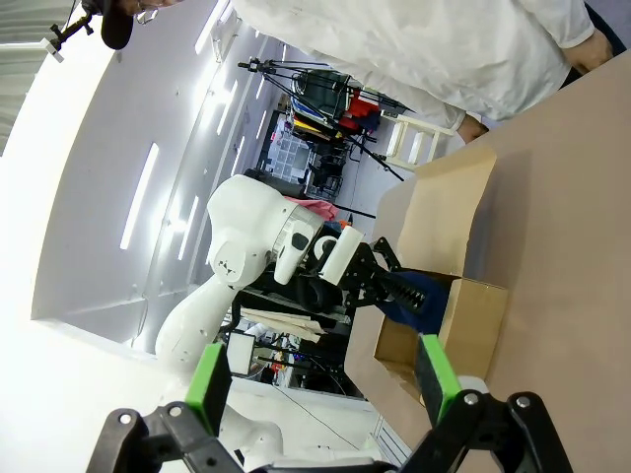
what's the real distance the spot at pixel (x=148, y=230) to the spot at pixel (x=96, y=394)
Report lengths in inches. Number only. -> 91.9
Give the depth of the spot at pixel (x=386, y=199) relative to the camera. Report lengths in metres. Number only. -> 1.113
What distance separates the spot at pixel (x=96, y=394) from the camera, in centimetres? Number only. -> 169.3
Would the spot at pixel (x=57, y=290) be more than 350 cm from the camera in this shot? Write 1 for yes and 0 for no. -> 0
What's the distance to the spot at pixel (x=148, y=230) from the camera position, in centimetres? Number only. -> 369.5
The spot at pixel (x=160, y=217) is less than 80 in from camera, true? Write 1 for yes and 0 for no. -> 0
